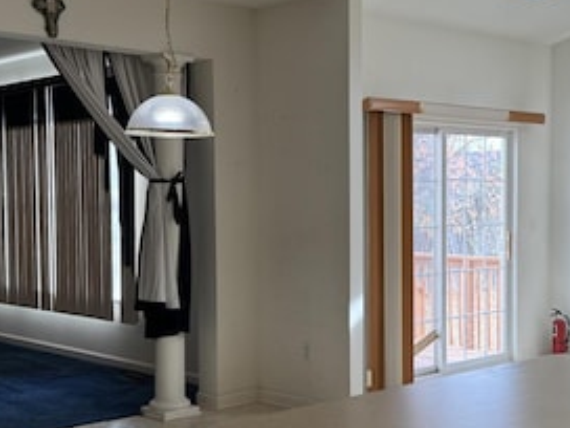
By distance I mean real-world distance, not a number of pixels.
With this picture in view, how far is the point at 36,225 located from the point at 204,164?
2.77 m

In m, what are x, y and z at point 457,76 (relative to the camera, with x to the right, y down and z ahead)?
(1.35, -1.07, 7.28)

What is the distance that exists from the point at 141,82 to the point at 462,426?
448cm

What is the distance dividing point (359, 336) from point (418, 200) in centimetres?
165

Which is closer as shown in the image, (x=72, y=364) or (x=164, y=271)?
(x=164, y=271)

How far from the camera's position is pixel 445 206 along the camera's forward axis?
24.0 ft

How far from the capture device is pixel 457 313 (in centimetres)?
746

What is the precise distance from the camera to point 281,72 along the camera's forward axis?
20.3 ft

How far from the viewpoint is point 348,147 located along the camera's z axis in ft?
18.8

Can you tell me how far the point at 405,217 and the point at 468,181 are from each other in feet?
4.28

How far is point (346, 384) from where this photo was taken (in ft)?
18.9

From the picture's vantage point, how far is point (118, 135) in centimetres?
587

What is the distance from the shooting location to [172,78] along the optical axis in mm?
4771

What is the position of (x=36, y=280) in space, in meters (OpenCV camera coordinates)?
(-2.22, 0.59, 8.44)

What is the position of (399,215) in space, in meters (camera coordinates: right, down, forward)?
(0.79, 0.01, 6.41)

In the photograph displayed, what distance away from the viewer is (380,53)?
6.70m

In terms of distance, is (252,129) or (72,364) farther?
(72,364)

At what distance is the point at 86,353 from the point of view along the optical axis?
26.3 feet

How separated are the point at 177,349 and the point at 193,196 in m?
1.04

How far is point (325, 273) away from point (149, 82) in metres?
1.69
